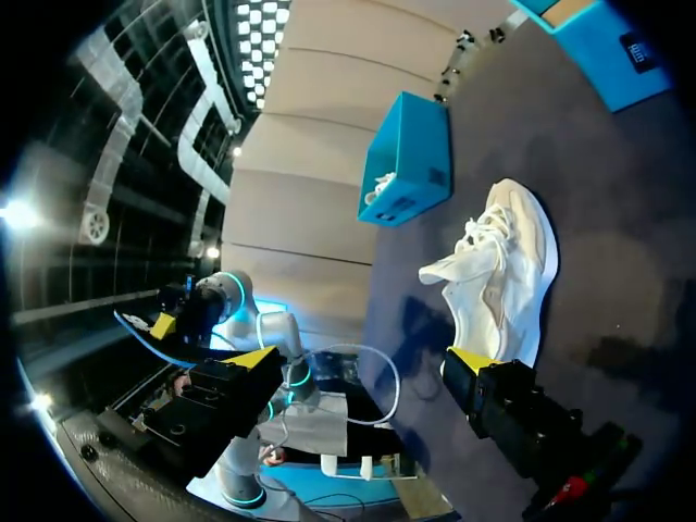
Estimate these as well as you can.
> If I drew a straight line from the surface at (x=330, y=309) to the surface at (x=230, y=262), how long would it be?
1.05 m
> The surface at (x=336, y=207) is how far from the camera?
1.92 m
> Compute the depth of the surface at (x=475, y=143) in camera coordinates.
0.39 m
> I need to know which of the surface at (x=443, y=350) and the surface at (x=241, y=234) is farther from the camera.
the surface at (x=241, y=234)
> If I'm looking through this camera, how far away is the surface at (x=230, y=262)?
1.87 m
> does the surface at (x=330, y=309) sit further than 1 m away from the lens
yes
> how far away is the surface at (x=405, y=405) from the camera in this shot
0.53 m
